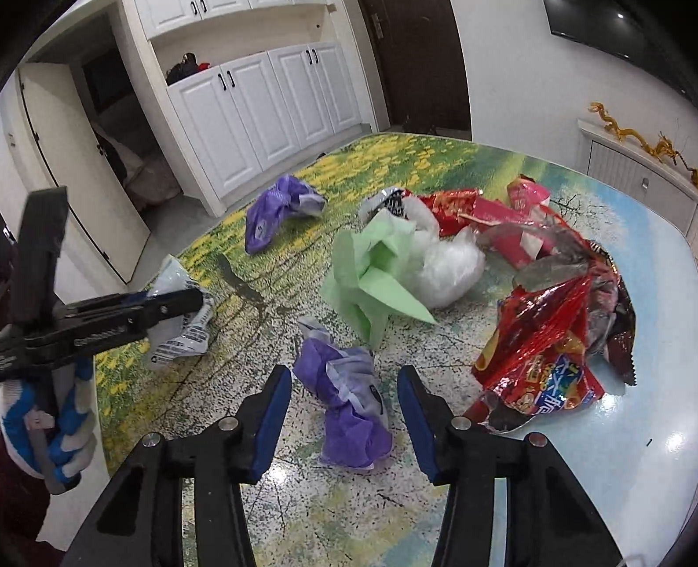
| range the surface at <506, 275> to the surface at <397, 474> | 15 cm |
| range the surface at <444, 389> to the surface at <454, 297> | 5 cm |
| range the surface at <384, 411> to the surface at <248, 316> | 14 cm |
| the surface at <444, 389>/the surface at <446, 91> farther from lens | The surface at <446, 91> |
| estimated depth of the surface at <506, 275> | 17 cm |
